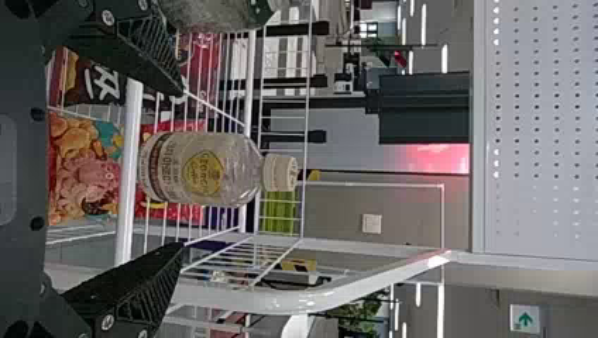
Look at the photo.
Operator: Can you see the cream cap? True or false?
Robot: True
